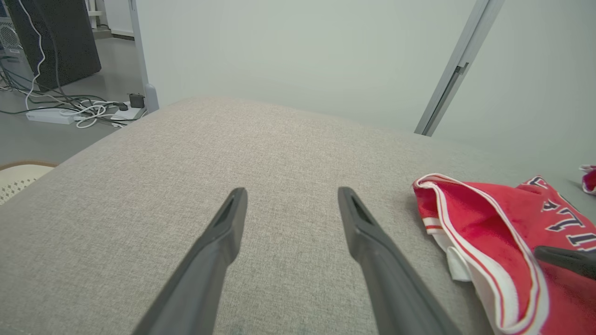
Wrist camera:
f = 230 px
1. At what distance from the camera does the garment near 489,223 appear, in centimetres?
22.3 centimetres.
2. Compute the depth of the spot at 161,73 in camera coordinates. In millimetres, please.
823 millimetres.
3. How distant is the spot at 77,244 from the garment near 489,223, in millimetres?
378 millimetres.
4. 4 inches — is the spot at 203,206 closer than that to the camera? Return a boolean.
False
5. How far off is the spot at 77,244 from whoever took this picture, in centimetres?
18.4 centimetres.
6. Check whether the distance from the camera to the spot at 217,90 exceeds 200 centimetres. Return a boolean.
False
